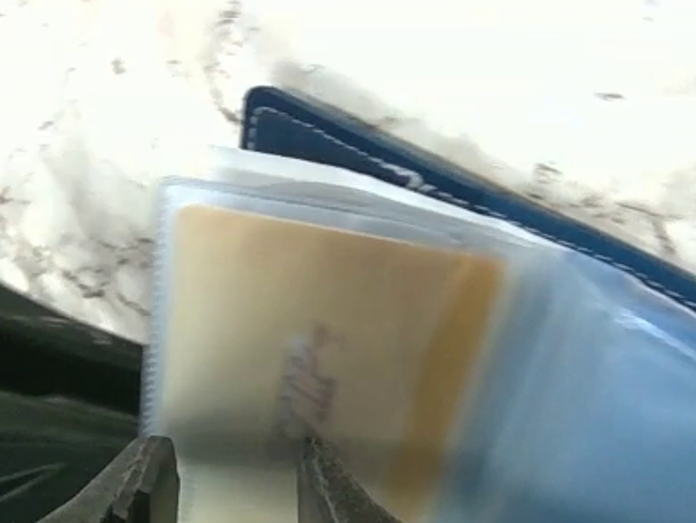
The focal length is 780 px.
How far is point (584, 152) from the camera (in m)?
0.115
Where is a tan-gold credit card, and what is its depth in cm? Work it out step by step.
Position in the image: (327, 323)
Opposite edges: (157, 377), (457, 431)
Span in pixels = √((457 - 157)² + (431 - 377)²) = 305 px
Actual span ≈ 5.6 cm
Depth = focal length · actual span / span in pixels = 780 · 5.6 / 305 = 14.3 cm
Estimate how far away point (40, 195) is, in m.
0.279
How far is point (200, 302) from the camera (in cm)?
13.7
